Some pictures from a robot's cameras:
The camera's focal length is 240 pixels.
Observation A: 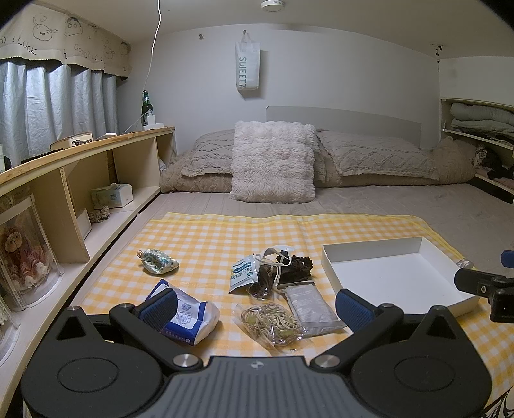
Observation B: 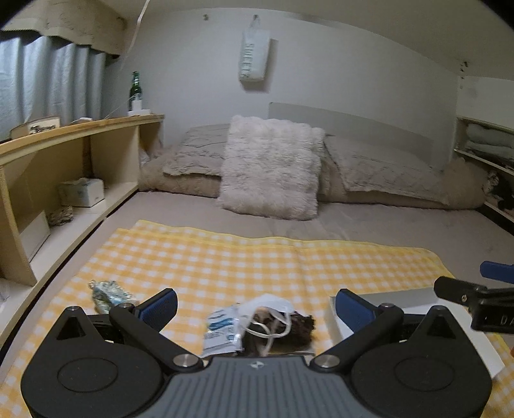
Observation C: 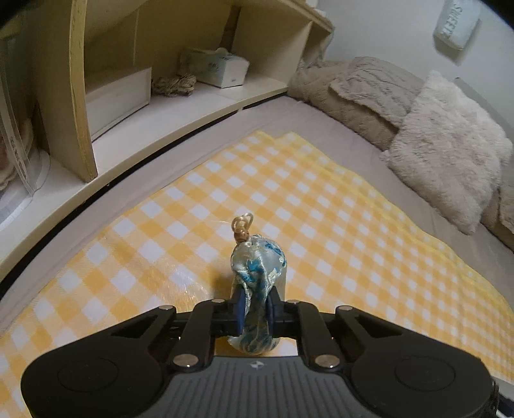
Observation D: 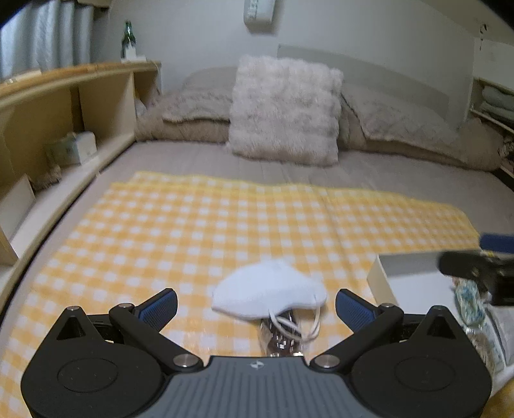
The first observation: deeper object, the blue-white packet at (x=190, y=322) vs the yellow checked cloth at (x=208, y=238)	yellow checked cloth
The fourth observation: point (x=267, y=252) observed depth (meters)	0.399
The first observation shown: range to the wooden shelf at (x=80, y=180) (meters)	0.751
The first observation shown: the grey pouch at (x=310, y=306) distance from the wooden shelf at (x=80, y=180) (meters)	0.934
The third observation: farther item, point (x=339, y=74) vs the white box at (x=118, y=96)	point (x=339, y=74)
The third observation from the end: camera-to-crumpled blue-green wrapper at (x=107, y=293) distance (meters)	0.334
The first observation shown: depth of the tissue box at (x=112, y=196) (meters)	0.829
